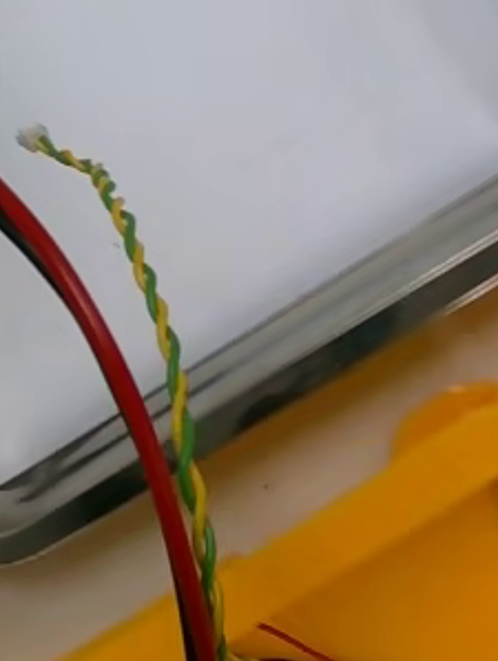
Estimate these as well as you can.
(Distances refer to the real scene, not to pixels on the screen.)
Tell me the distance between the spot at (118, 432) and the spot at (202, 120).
3.9 inches
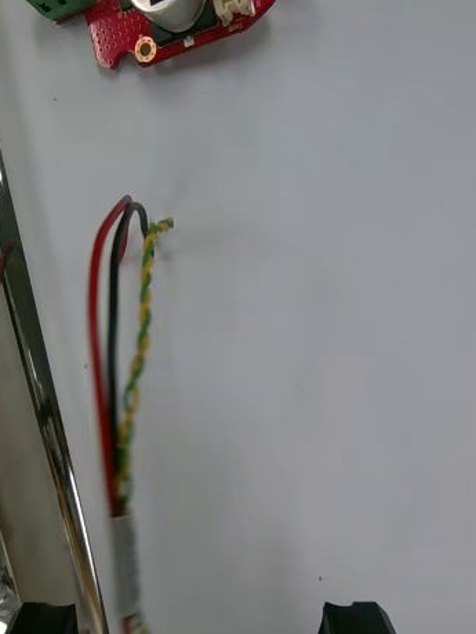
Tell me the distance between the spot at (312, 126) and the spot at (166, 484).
4.6 inches
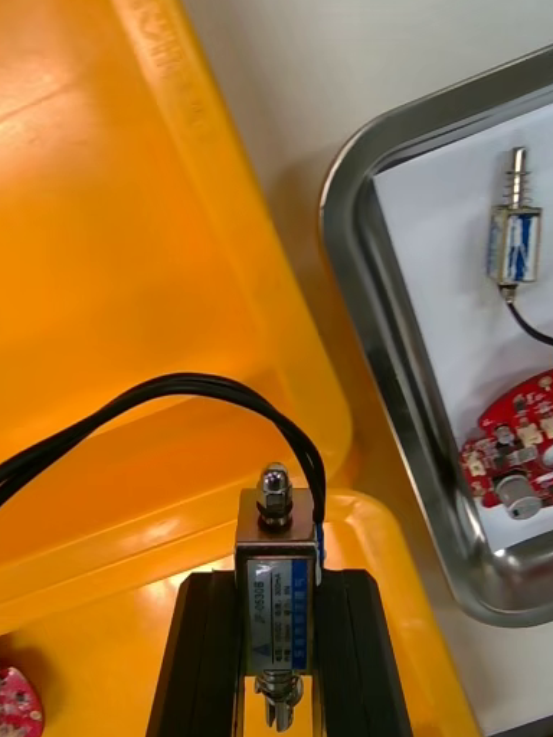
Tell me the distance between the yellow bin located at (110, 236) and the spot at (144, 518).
4.3 inches
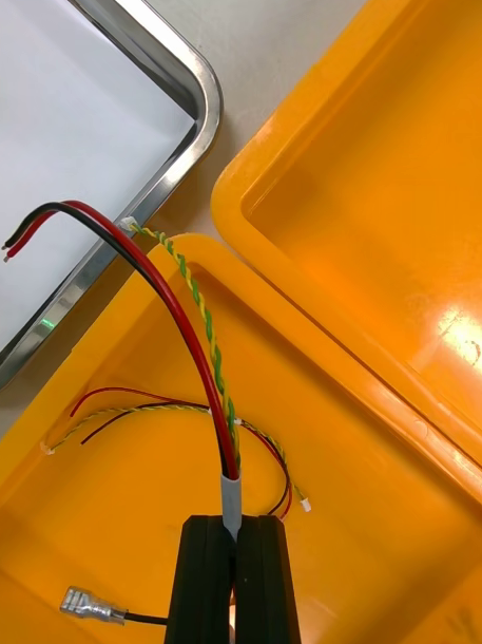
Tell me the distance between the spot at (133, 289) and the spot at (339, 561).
9.9 inches
